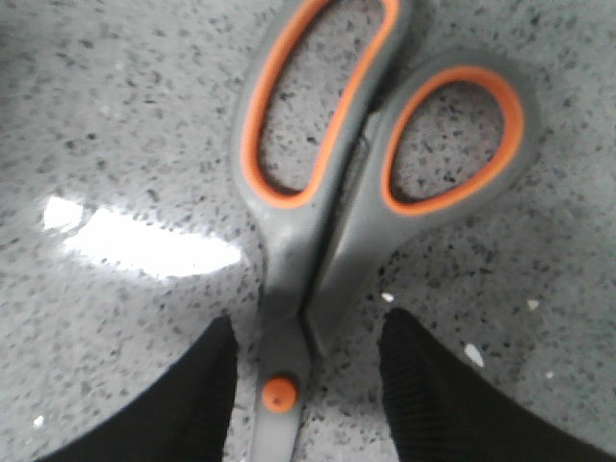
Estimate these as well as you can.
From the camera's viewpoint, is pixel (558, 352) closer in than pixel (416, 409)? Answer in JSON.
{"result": false}

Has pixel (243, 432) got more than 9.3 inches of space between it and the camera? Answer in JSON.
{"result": false}

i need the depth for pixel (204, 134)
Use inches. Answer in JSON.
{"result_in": 5.4}

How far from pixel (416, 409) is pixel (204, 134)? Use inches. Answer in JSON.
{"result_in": 3.7}

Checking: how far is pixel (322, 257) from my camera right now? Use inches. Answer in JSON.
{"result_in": 5.2}

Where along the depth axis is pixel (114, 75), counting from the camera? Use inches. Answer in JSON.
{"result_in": 5.4}

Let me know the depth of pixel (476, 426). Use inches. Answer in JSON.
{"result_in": 2.6}

